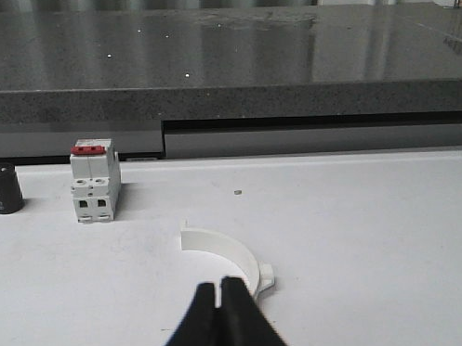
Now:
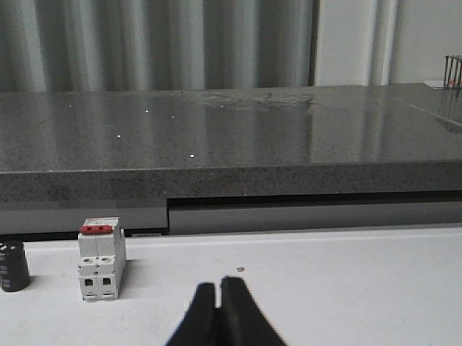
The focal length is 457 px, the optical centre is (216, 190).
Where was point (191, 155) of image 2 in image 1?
[187, 74]
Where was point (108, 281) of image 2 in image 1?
[103, 203]
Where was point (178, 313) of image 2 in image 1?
[175, 235]
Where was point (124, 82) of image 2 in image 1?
[115, 1]
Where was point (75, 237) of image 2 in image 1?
[68, 160]
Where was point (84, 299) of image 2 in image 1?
[79, 220]
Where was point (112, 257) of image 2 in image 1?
[105, 178]
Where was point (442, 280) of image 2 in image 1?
[441, 201]
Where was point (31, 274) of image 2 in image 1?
[24, 196]
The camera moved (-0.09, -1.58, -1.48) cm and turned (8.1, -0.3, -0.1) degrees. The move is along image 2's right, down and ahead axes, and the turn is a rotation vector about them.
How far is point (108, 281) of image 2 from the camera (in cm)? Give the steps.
Match in image 1: (103, 203)
Lens distortion: small
With the camera's turn undone = (103, 203) rotated by (-8.1, 0.3, 0.1) degrees = (104, 268)
Parallax in y = 268 - 281 = -13 px
Pixels from centre = 268 - 190 = 78 px
Depth = (focal length * move down - pixels from centre * move ahead) / parallax = (457 * (-1.58) - 78 * (-1.48)) / (-13) = (-722.06 - (-115.44)) / (-13) = -606.62 / (-13) = 46.7 cm
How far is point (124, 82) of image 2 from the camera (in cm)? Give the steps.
Match in image 1: (115, 1)
Lens distortion: small
With the camera's turn undone = (115, 1) rotated by (-8.1, 0.3, 0.1) degrees = (122, 73)
Parallax in y = 73 - 82 = -9 px, too small to triangulate
Estimated depth ≈ 111.1 cm
